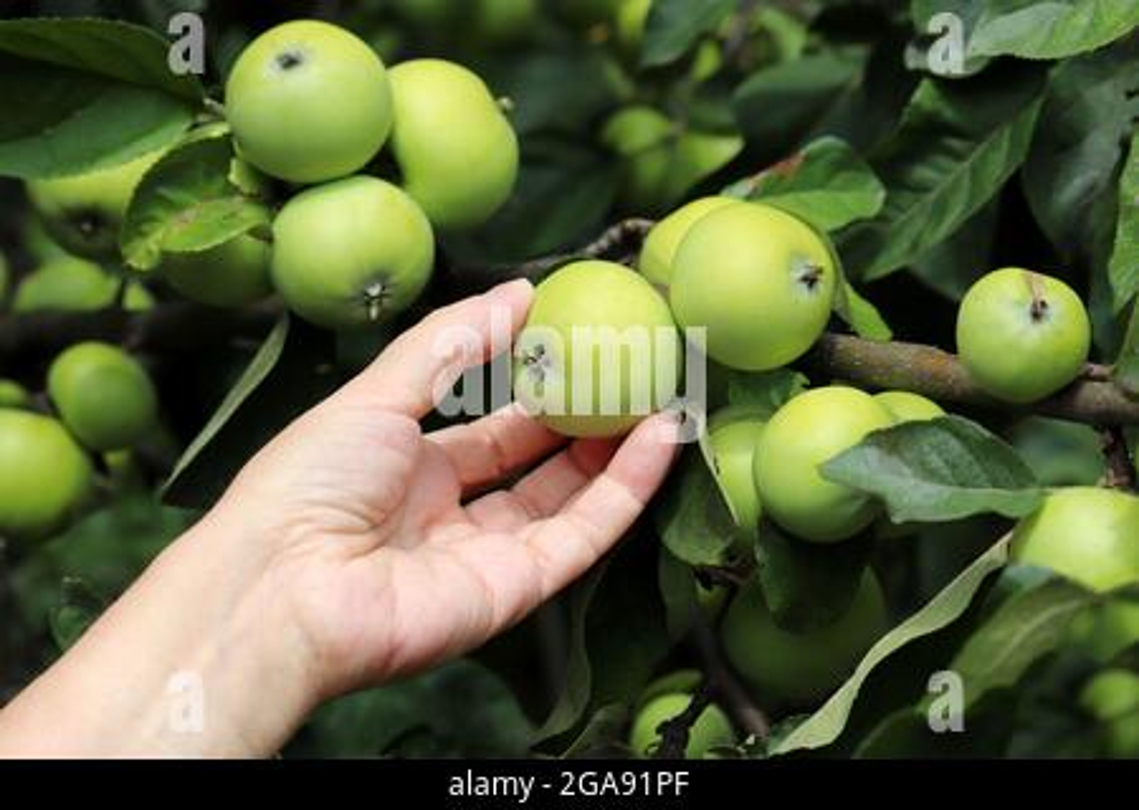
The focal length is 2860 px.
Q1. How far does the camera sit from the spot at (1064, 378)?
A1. 94.1 cm.

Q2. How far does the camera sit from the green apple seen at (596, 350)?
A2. 96.3 cm.

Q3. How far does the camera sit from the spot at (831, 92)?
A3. 126.8 cm.

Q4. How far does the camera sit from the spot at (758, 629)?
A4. 102.0 cm.

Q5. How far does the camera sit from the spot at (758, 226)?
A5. 97.3 cm.

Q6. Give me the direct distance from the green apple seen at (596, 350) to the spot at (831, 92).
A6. 34.5 cm.

